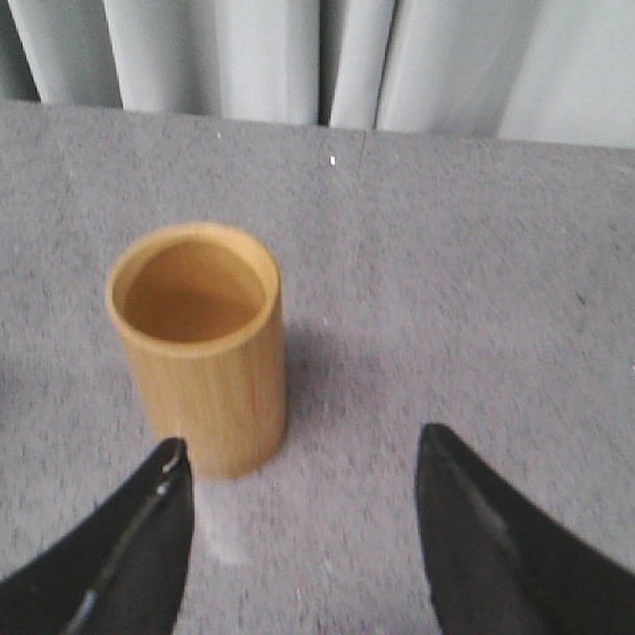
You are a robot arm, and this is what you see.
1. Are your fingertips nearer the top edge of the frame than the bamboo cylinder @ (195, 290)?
No.
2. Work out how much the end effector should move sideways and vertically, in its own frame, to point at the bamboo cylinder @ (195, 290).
Left: 5.9 centimetres, down: 4.4 centimetres.
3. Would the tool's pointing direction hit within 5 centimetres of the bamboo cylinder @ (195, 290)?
No.
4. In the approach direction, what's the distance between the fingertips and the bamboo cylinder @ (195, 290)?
About 22.5 centimetres.
